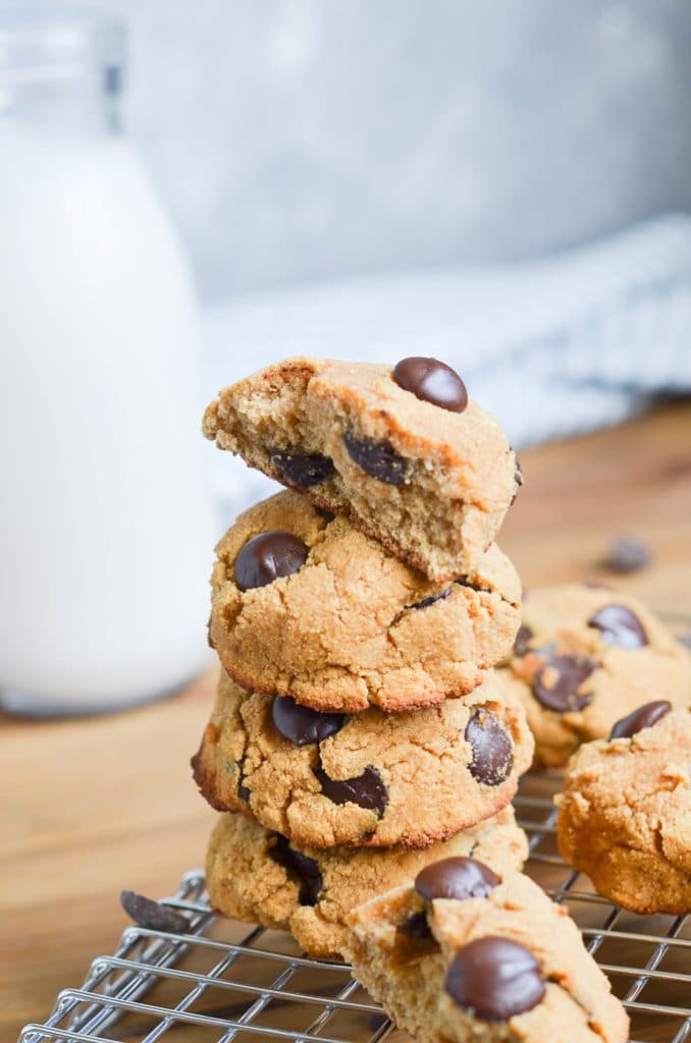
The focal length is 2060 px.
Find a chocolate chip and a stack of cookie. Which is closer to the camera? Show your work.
Chocolate chip: pixel (494, 979), depth ≈ 27.7 cm
Stack of cookie: pixel (360, 643), depth ≈ 31.0 cm
Depths: 27.7 < 31.0
Closer: chocolate chip
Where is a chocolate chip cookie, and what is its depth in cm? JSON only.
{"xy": [364, 767], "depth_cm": 32.0}
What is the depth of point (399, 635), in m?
0.310
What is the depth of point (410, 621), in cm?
31.1
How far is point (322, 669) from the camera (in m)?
0.313
